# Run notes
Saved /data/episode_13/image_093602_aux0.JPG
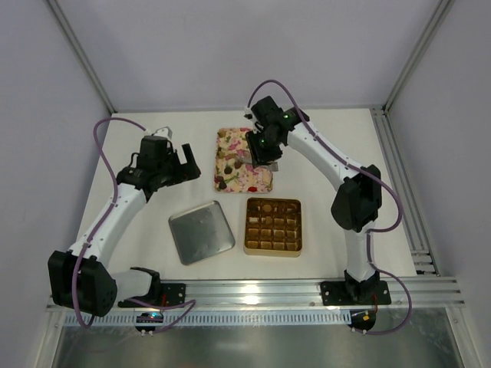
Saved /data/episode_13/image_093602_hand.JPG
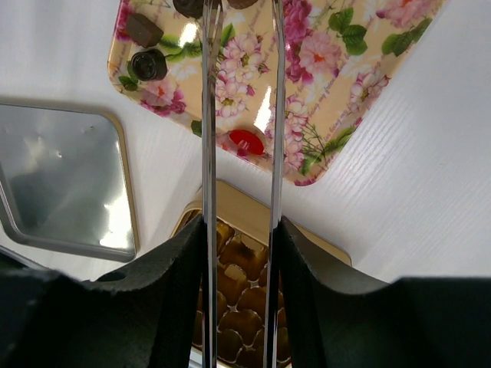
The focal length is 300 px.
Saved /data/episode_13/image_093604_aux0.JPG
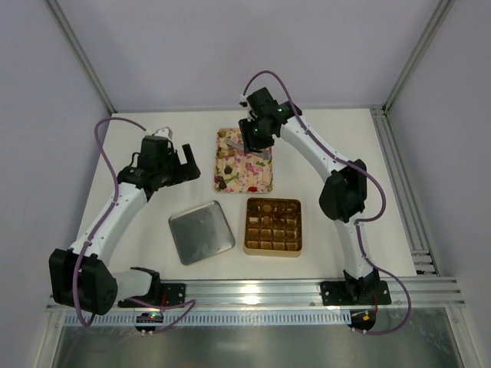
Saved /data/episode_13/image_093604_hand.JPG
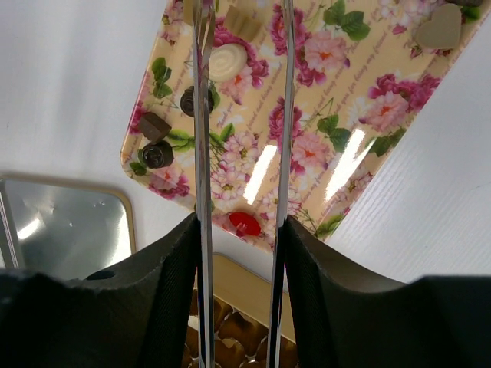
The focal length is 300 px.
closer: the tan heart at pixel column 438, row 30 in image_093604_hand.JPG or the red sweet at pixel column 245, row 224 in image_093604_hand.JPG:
the tan heart
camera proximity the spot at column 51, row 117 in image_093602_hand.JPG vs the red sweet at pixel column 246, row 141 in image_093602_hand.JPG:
the red sweet at pixel column 246, row 141 in image_093602_hand.JPG
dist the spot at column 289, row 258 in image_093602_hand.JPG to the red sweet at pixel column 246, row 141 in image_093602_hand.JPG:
18.1 centimeters
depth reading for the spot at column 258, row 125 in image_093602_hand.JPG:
27.0 centimeters
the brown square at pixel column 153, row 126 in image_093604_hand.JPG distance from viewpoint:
26.7 centimeters
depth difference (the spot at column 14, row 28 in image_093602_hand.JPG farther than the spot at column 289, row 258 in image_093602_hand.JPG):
17.8 centimeters
